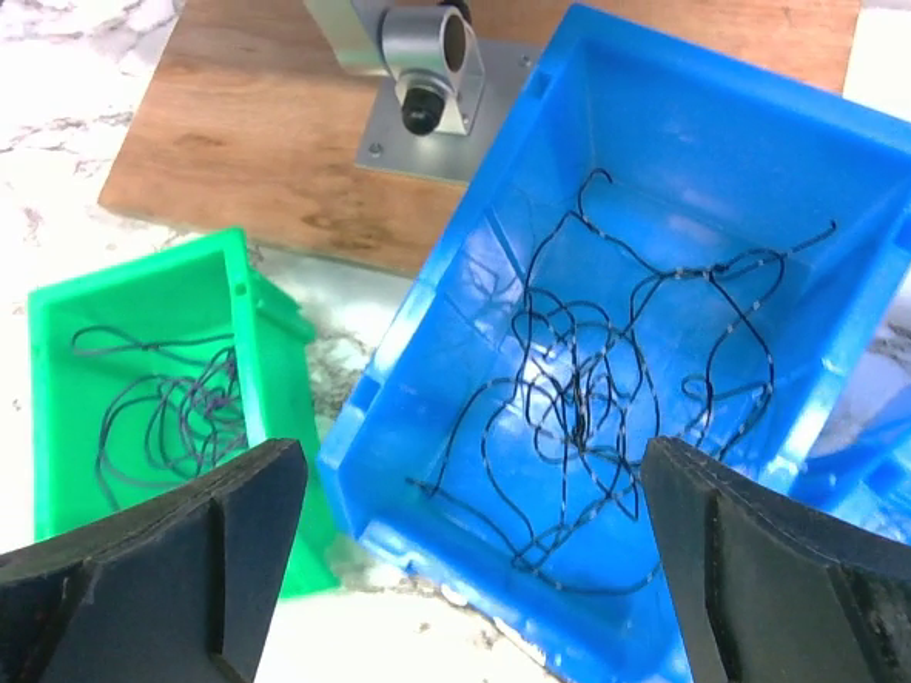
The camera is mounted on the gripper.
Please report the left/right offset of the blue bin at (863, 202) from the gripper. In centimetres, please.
It's 14.7cm to the right.
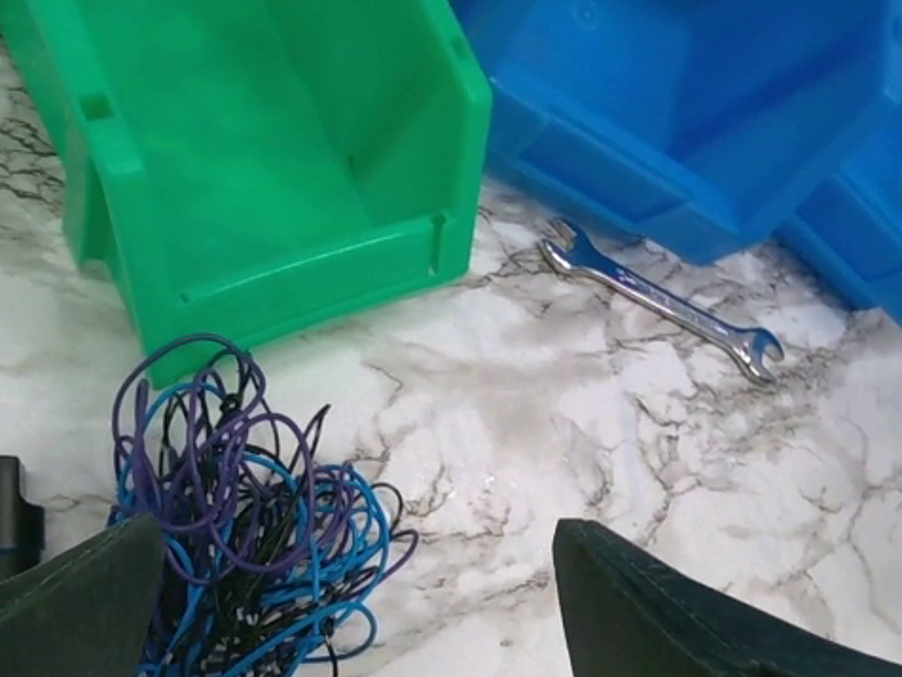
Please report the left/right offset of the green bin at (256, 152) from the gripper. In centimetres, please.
It's 4.4cm to the left.
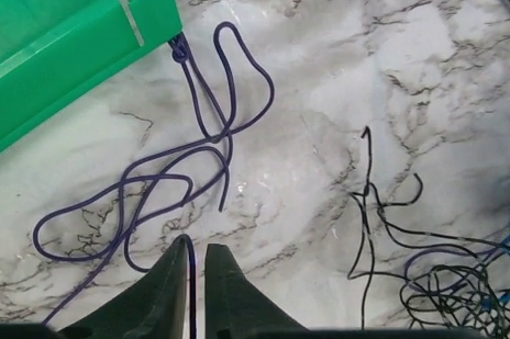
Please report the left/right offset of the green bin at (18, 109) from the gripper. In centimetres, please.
It's 5.6cm to the left.
